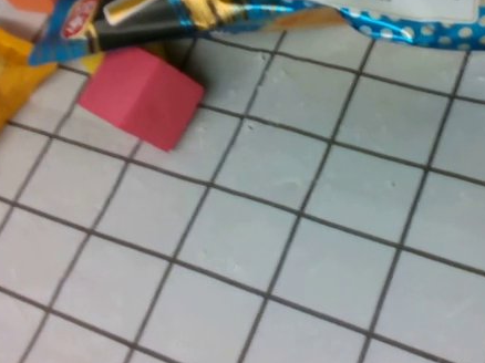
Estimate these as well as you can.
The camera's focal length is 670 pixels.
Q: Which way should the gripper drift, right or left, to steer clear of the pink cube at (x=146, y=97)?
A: Right.
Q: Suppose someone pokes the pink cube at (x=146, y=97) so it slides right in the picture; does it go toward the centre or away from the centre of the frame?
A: Toward the centre.
